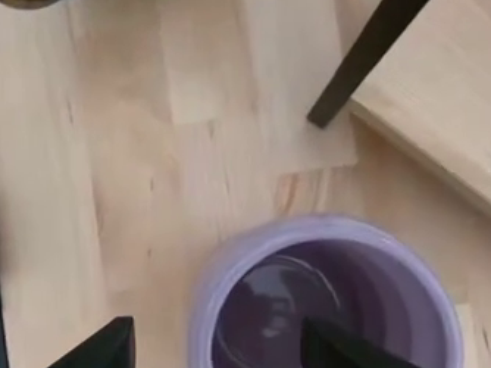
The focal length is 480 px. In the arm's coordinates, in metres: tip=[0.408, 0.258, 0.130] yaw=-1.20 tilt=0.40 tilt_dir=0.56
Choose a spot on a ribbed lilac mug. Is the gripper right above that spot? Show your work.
Ribbed lilac mug: at (271, 315)
Spot straight below the gripper: (222, 318)
Error right in the picture ≈ 0.026 m
Error up in the picture ≈ -0.009 m
Picture right, in the arm's axes = (cos(yaw), sin(yaw)) = (cos(-1.20), sin(-1.20)) = (0.362, -0.932)
Picture up, in the arm's axes = (-sin(yaw), cos(yaw)) = (0.932, 0.362)
Move = error right × picture right + error up × picture up = 0.026 × (0.362, -0.932) + (-0.009) × (0.932, 0.362) = (0.001, -0.027) m
New position = tip + move = (0.408, 0.258) + (0.001, -0.027) = (0.409, 0.231) m
Distance to move = √(0.001² + (-0.027)²) = 0.027 m
Lined up (within 0.02 m)? 0.027 ≥ 0.02, so no
